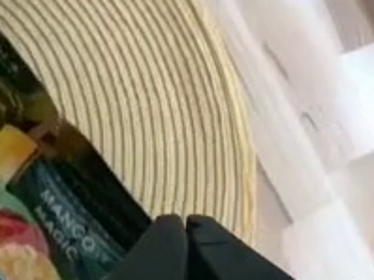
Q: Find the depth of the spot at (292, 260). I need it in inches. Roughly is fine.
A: 12 in.
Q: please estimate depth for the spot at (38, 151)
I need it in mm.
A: 185 mm.
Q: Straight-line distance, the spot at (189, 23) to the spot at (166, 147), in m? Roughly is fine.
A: 0.07 m.
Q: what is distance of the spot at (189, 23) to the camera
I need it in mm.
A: 314 mm.
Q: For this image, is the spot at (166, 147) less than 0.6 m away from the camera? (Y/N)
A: Y.
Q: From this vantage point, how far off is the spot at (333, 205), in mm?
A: 313 mm.
